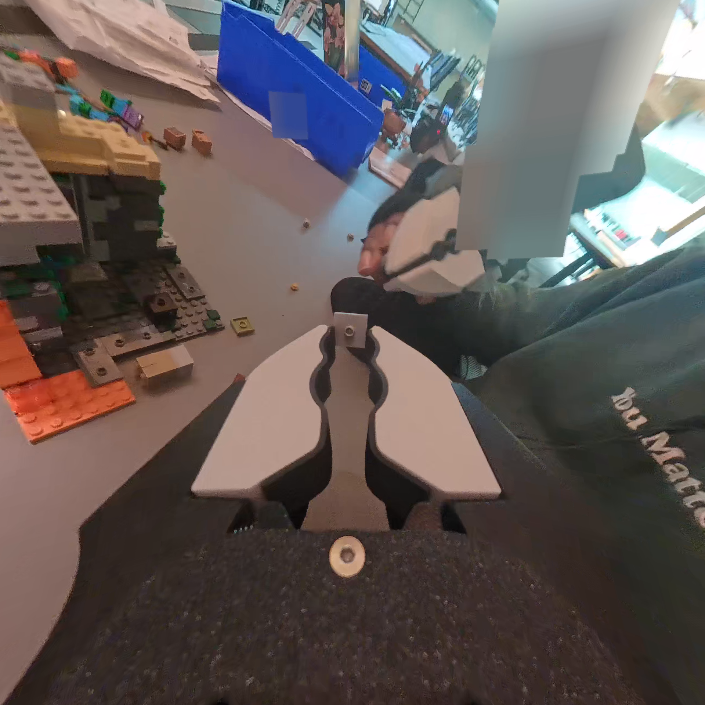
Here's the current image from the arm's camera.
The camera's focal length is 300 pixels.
what is distance of the bench seen at [236, 236] to the camera
Use centimeters.

The camera is 32.2 centimetres from the bench seen at [236, 236].

which of the small grey plate seen at [350, 329] and the brick model seen at [95, 236] does the camera see from farther away

the brick model

does point [7, 398] sit further than 40 centimetres away from the lens
Reply YES or NO.

NO

Camera distance of the grey table seen at [267, 244] (centimeters)?

Somewhere near 34.1 centimetres.

Depth estimate for point [261, 120], please. Use centimeters.

That's 52.5 centimetres.

Distance of point [101, 305] from the lens (centimeters)?

The depth is 20.4 centimetres.

Depth reading at point [422, 54] (centimeters)?

357.9 centimetres, roughly.

How far back from point [137, 477] is point [130, 64] along the optical axis (centimeters)?

Around 30.5 centimetres deeper.

